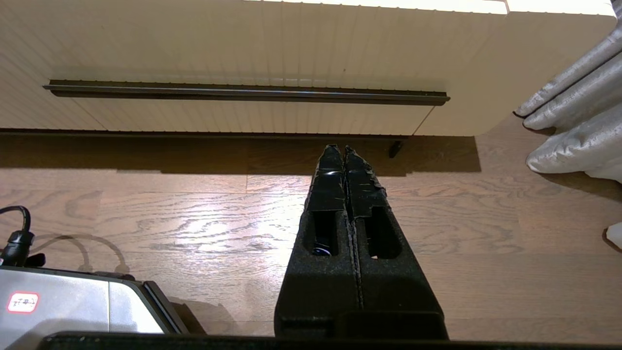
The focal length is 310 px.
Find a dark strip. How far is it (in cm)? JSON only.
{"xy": [63, 88], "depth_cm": 43.2}
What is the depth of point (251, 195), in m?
0.693
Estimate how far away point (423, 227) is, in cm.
68.7
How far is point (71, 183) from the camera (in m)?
0.675
